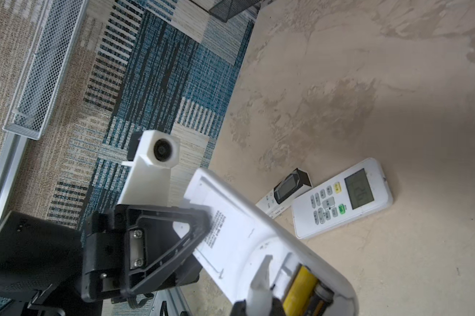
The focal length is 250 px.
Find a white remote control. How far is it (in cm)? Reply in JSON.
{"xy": [353, 194], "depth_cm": 28.0}
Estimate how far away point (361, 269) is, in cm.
26.8
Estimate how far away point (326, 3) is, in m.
0.430
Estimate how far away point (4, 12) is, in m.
0.470
